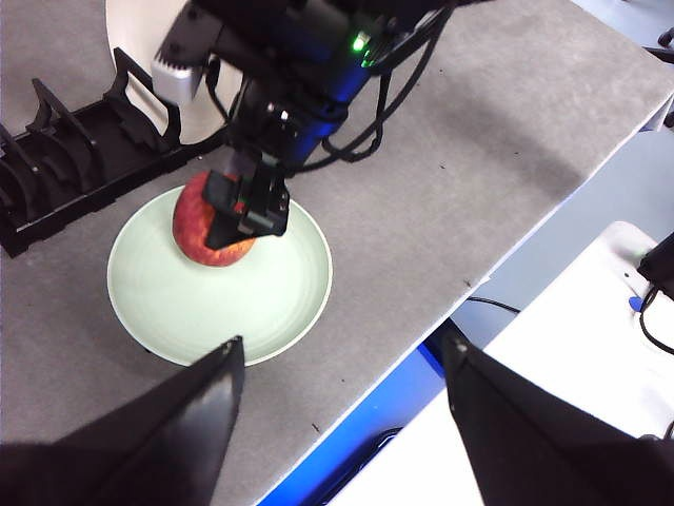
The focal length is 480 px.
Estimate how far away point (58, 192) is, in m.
0.462
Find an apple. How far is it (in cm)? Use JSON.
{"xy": [201, 227], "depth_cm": 40.8}
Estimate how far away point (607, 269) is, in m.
0.555
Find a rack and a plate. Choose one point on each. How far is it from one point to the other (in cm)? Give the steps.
Rack: pixel (74, 157), depth ≈ 47.3 cm
Plate: pixel (275, 305), depth ≈ 45.0 cm
Difference across the image ≈ 24.6 cm
Depth difference = 47.3 - 45.0 = 2.3 cm
Total distance = √(difference across the image² + depth difference²) = √(24.6² + 2.3²) = 24.7 cm
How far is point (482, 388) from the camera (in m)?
0.103
